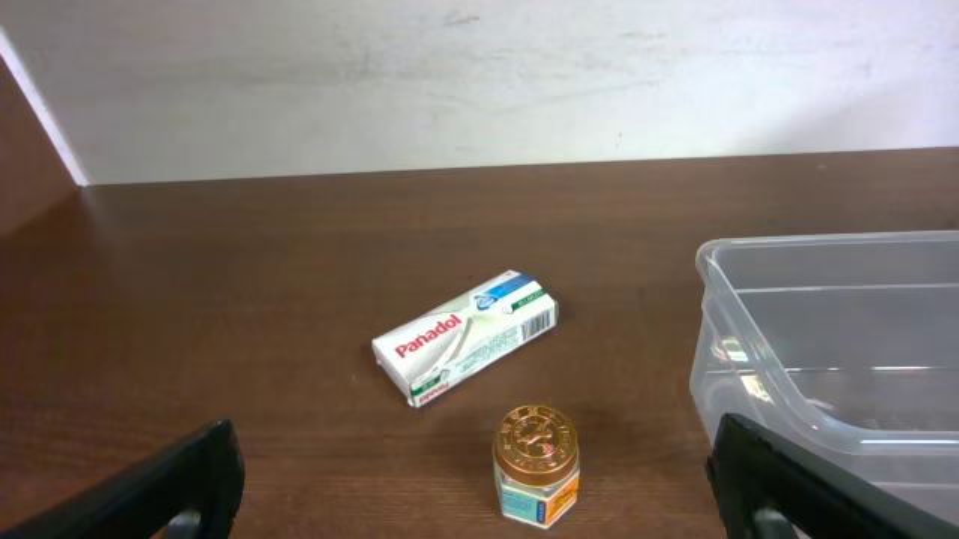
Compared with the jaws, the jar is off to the right.
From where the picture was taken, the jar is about 8.9 inches away.
